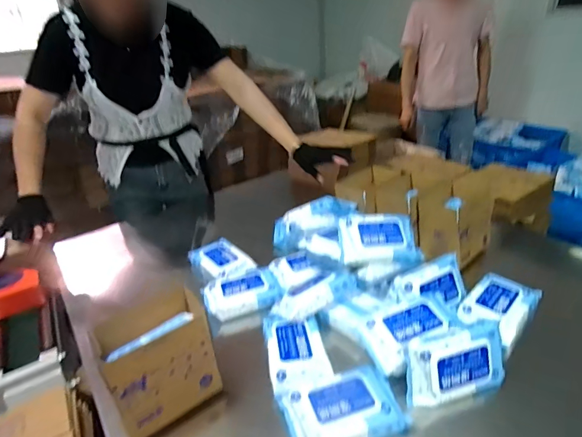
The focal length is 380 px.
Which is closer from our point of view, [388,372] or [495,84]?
[388,372]

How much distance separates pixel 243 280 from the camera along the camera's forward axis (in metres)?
0.844

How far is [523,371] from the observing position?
4.136ft

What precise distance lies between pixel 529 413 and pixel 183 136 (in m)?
1.428

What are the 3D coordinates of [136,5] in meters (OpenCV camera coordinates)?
(-0.394, -0.541, 0.960)

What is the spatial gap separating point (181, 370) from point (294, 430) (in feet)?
0.636

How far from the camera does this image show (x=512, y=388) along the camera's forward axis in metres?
1.274

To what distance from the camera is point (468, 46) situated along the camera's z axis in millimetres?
1884

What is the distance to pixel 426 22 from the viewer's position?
6.067 feet

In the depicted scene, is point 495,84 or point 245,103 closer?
point 245,103

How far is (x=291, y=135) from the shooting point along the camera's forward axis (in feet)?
3.512

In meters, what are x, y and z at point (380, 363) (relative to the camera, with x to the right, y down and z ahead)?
(0.149, 0.241, 0.626)

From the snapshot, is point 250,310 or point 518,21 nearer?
point 250,310

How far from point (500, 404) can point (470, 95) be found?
1480mm

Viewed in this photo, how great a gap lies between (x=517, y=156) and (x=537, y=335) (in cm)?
136.6

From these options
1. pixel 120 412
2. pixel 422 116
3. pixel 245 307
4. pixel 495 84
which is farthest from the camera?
pixel 495 84

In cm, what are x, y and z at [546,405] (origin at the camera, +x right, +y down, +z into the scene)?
(79.5, 58.3, 117.5)

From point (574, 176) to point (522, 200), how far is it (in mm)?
1025

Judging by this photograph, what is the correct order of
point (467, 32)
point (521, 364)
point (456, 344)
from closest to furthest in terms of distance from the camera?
point (456, 344) < point (521, 364) < point (467, 32)

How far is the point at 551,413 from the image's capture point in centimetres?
115.9

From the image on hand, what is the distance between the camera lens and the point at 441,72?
6.392 ft

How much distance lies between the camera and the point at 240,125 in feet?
7.817

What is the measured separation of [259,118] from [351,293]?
556 mm
